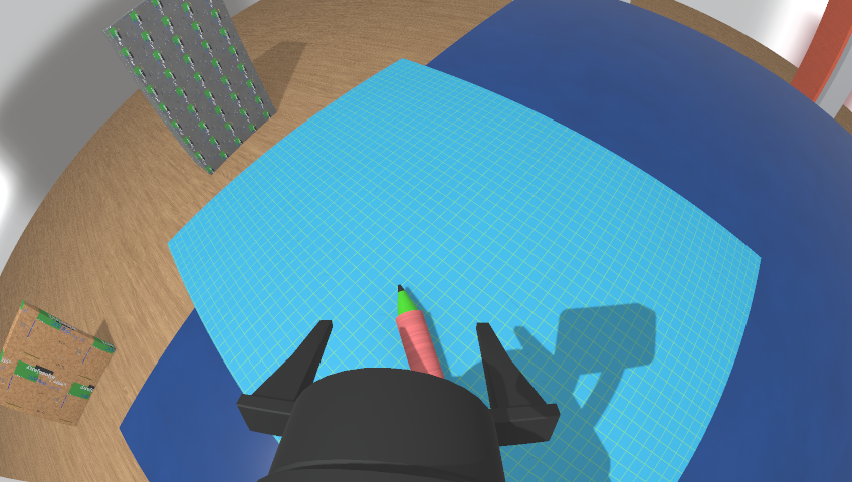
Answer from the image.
From the gripper's perspective, how far above or below its aim is the marker? Tell me briefly. Answer: Looks like 3.9 centimetres down.
Is the surface at (771, 324) leftward or rightward of the gripper? Tell me briefly. Answer: Right, no doubt.
Approach-axis distance from fingertips to the marker, please. Tell me briefly. Answer: Close to 4.3 centimetres.
